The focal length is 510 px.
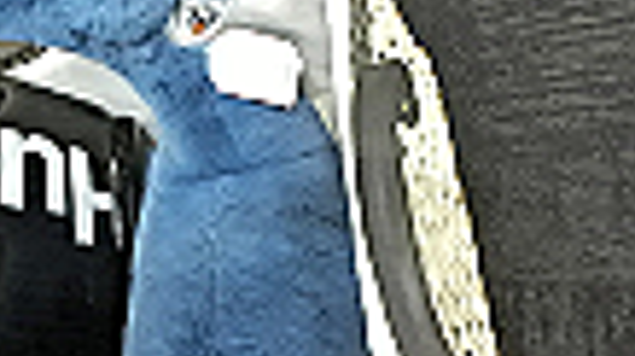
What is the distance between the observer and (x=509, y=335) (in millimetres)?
327

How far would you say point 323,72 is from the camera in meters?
0.306

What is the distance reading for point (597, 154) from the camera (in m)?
0.326

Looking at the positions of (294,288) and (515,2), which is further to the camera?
(515,2)

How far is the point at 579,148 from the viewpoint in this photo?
33.0cm

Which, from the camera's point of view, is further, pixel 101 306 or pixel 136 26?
pixel 101 306

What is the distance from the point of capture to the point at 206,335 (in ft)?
0.805

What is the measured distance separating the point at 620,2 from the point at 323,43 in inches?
7.64

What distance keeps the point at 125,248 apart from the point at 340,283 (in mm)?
167

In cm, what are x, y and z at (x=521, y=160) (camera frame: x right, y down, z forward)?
(13.0, -1.1, 34.2)

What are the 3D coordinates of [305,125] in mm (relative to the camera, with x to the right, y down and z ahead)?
(-7, -31, 301)

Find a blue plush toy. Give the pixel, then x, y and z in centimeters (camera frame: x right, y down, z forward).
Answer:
(212,236), at (-5.7, 3.2, 27.1)

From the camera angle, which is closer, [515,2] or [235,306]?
[235,306]

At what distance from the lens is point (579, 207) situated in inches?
12.78

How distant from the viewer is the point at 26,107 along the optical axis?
0.301 metres

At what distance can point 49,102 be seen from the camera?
12.54 inches

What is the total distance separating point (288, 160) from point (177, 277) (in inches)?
3.48

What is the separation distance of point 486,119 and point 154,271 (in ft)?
0.777
